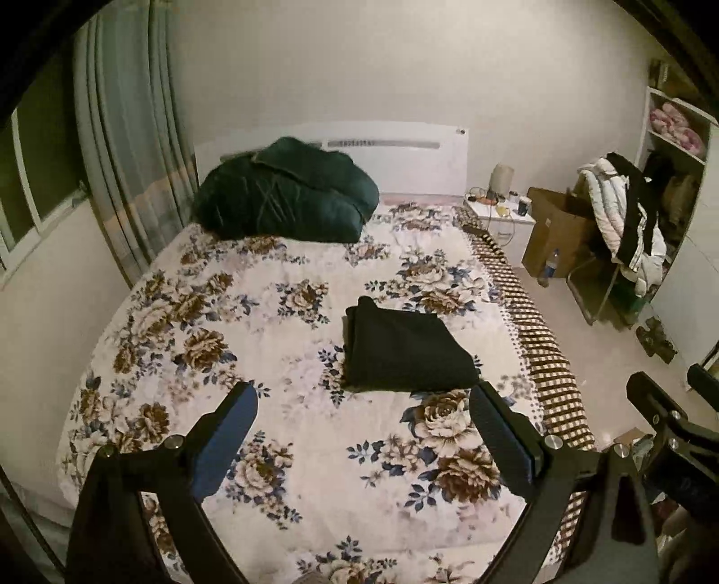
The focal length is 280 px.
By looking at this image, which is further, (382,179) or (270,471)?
(382,179)

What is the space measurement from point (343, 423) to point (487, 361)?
1.403 feet

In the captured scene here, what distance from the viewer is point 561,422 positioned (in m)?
0.548

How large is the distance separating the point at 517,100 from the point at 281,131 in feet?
5.100

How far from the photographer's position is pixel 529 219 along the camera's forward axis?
4.950 ft

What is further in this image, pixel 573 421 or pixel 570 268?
pixel 570 268

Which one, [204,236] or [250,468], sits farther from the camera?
[204,236]

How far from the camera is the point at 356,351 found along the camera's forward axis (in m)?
0.709

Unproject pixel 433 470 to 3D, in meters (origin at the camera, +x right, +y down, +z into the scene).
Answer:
(0.156, 0.365, 0.515)

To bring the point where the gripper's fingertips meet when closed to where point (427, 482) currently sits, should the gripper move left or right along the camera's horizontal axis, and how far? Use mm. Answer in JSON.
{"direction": "right", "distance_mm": 141}

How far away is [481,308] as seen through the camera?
86.6 cm

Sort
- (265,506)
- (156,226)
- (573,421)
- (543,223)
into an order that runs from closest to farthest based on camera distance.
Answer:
(265,506)
(573,421)
(156,226)
(543,223)

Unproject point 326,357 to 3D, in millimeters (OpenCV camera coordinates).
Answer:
(-100, 146, 745)

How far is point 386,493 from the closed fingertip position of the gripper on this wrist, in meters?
0.508

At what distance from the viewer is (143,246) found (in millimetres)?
1124

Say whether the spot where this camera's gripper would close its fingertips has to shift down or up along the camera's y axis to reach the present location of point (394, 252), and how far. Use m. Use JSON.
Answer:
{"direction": "up", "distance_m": 0.251}

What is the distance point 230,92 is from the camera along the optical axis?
1.195 m

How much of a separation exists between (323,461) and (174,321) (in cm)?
70.3

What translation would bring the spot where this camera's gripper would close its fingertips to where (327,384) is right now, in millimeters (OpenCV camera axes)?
(-89, 171, 551)

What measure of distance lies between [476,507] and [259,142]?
198.7 cm

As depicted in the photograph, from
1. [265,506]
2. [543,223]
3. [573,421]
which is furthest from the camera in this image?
[543,223]

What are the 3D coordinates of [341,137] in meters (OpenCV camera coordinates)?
(-0.124, -1.007, 1.442)

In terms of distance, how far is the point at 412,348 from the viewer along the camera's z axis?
0.729 meters

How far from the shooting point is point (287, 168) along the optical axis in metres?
1.165

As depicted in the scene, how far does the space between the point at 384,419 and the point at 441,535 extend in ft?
1.028

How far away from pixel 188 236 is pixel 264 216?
527 millimetres

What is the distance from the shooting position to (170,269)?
3.389 feet
